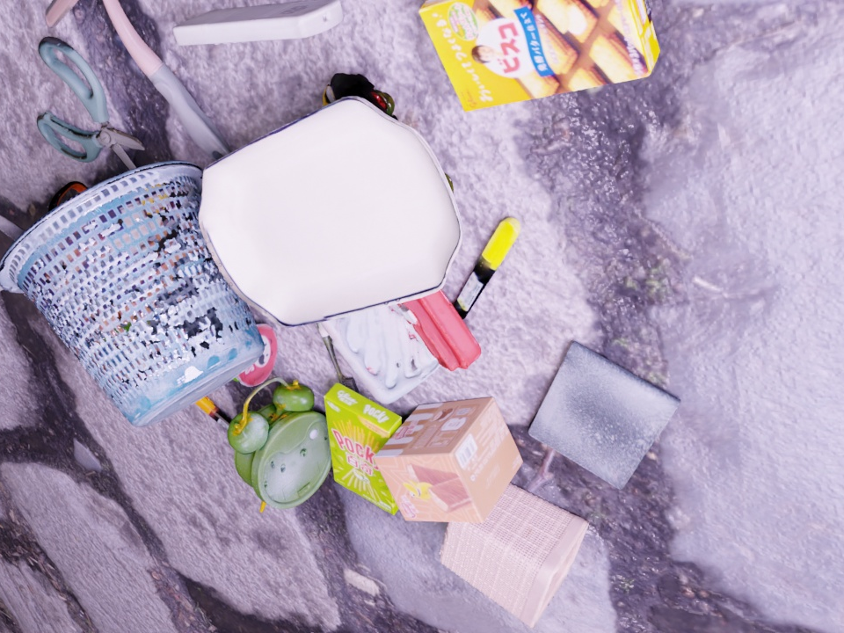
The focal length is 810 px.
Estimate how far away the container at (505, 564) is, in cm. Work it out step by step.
Edge pixels: (448, 523), (556, 591)
Physical span parallel to the image plane: about 12.5 cm
Apparent span = sqrt((556 - 448)^2 + (591 - 523)^2) = 128 px
Depth = focal length * physical span / apparent span = 810 * 12.5 / 128 = 79.1 cm
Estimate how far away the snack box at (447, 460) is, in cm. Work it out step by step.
Edge pixels: (373, 460), (522, 460)
Physical span parallel to the image plane: about 14.3 cm
Apparent span = 522 - 373 = 149 px
Depth = focal length * physical span / apparent span = 810 * 14.3 / 149 = 77.7 cm
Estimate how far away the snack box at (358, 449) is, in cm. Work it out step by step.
Edge pixels: (335, 384), (395, 513)
Physical span parallel to the image plane: about 15.4 cm
Apparent span = sqrt((395 - 335)^2 + (513 - 384)^2) = 142 px
Depth = focal length * physical span / apparent span = 810 * 15.4 / 142 = 87.8 cm
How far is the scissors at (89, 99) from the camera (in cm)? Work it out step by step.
Edge pixels: (44, 38), (132, 169)
Physical span parallel to the image plane: about 17.3 cm
Apparent span = sqrt((132 - 44)^2 + (169 - 38)^2) = 158 px
Depth = focal length * physical span / apparent span = 810 * 17.3 / 158 = 88.7 cm
